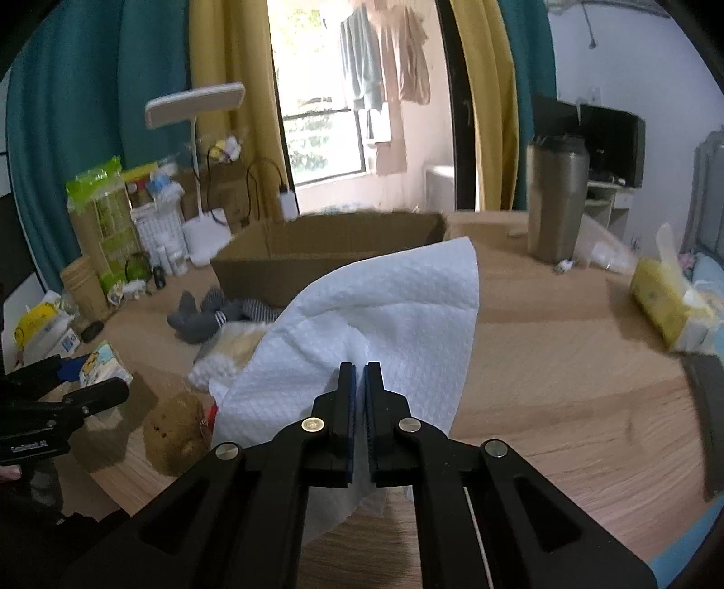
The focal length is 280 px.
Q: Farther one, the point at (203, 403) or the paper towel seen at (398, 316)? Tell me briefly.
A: The farther one is the point at (203, 403).
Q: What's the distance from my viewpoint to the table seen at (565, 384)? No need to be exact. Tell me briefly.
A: About 0.16 meters.
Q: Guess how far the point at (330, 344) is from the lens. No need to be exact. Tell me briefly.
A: Its depth is about 0.12 meters.
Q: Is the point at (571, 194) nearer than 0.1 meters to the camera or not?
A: no
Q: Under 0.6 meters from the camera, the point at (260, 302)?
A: yes
